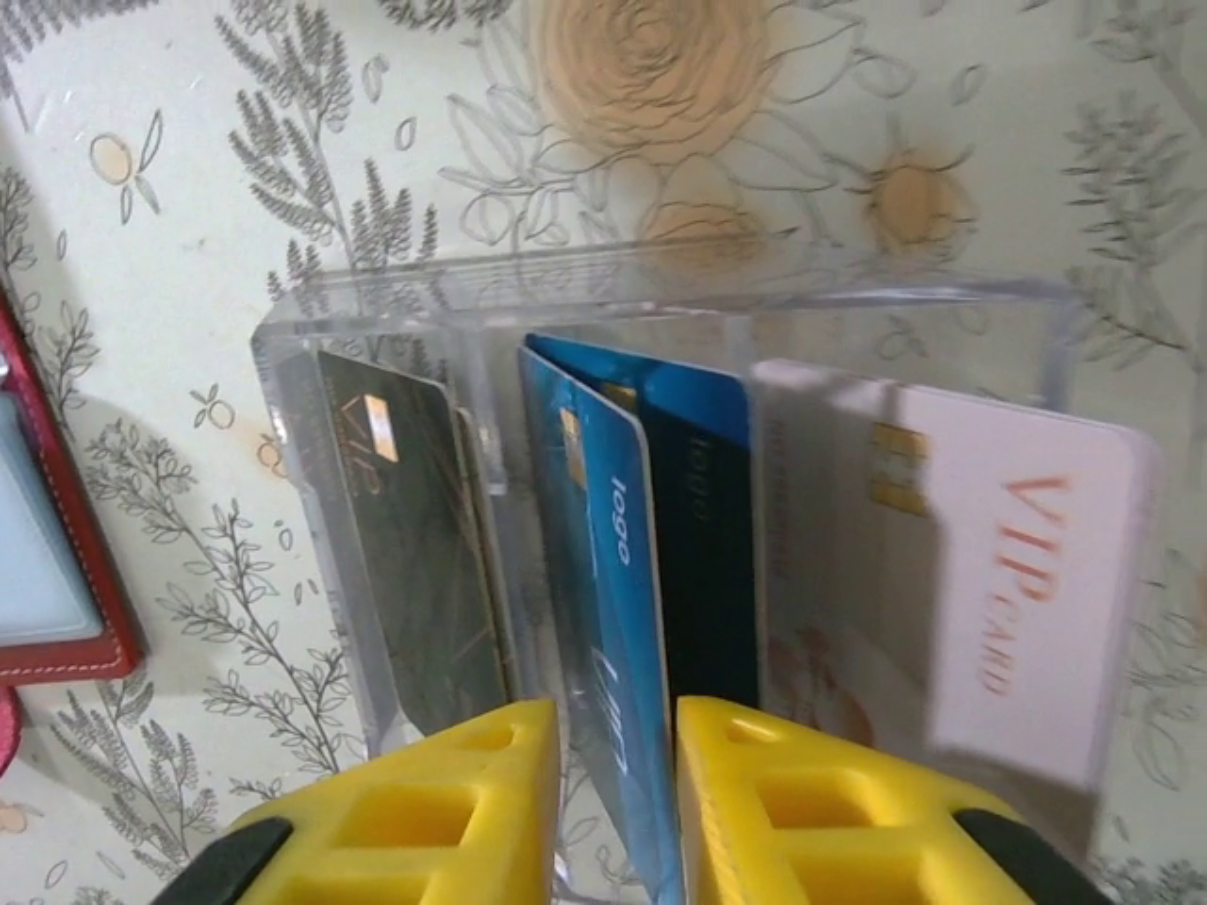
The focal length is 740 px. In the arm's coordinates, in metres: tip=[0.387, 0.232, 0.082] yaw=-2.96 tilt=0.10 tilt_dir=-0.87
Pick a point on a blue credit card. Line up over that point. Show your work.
Blue credit card: pixel (617, 564)
Going straight down, the gripper lands at: (627, 510)
Error right in the image ≈ -0.001 m
Error up in the image ≈ 0.019 m (as if seen from straight overhead; perspective puts the point's pixel below the landing spot)
Image right, in the arm's axes = (cos(yaw), sin(yaw)) = (cos(-2.96), sin(-2.96)) = (-0.984, -0.181)
Image up, in the arm's axes = (-sin(yaw), cos(yaw)) = (0.181, -0.984)
Move = error right × image right + error up × image up = -0.001 × (-0.984, -0.181) + 0.019 × (0.181, -0.984) = (0.004, -0.019) m
Goal = tip + move = (0.387, 0.232) + (0.004, -0.019) = (0.391, 0.213) m
Length of the move = √(0.004² + (-0.019)²) = 0.019 m
Lined up to begin with (within 0.02 m)? 0.019 < 0.02, so yes
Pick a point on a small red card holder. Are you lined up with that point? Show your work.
Small red card holder: pixel (110, 655)
Going straight down, the gripper lands at: (627, 510)
Error right in the image ≈ -0.124 m
Error up in the image ≈ -0.037 m
Image right, in the arm's axes = (cos(yaw), sin(yaw)) = (cos(-2.96), sin(-2.96)) = (-0.984, -0.181)
Image up, in the arm's axes = (-sin(yaw), cos(yaw)) = (0.181, -0.984)
Move = error right × image right + error up × image up = -0.124 × (-0.984, -0.181) + (-0.037) × (0.181, -0.984) = (0.115, 0.059) m
Goal = tip + move = (0.387, 0.232) + (0.115, 0.059) = (0.502, 0.291) m
Length of the move = √(0.115² + 0.059²) = 0.129 m
Lined up (within 0.02 m)? 0.129 ≥ 0.02, so no
